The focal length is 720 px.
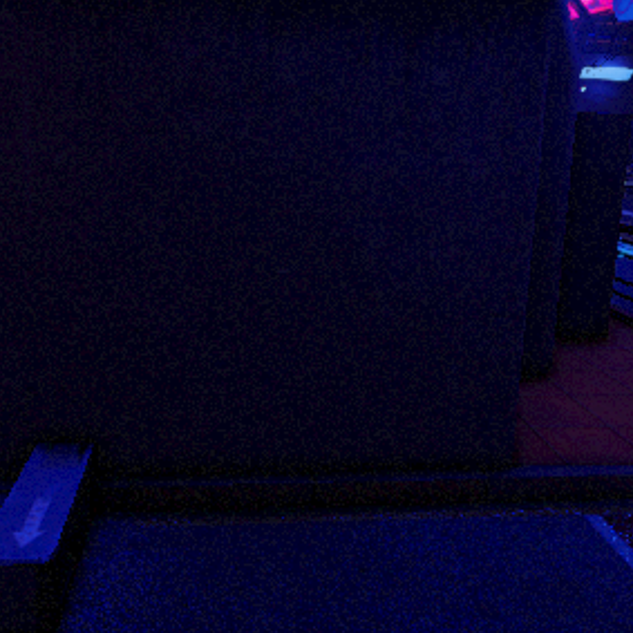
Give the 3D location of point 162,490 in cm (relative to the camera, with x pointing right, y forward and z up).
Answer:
(-105, 500, -115)

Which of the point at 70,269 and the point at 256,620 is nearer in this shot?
the point at 256,620

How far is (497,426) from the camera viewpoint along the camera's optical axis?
17.6 feet

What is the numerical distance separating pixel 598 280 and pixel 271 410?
5244mm

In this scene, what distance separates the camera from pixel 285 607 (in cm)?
417

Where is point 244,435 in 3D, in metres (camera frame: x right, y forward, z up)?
(-0.50, 5.13, -0.80)

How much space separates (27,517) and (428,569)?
2.37 metres

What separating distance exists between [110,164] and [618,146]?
620 cm

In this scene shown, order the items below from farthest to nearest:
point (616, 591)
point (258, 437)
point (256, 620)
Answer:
point (258, 437)
point (616, 591)
point (256, 620)

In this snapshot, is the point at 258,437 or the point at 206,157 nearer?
the point at 206,157

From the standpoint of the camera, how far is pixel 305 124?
15.1 ft

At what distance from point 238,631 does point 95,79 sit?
3303mm

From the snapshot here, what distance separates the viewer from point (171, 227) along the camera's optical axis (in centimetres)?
466

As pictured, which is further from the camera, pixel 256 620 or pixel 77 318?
pixel 77 318

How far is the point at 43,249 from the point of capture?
15.0ft

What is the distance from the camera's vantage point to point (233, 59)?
174 inches

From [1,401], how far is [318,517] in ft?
7.46

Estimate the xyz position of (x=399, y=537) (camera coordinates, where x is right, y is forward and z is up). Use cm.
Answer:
(54, 488, -141)

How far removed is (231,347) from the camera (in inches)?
194

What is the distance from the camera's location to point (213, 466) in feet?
16.9

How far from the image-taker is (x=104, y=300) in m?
4.73

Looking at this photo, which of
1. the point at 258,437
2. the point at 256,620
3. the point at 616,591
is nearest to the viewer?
the point at 256,620

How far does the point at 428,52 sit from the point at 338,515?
10.5 feet
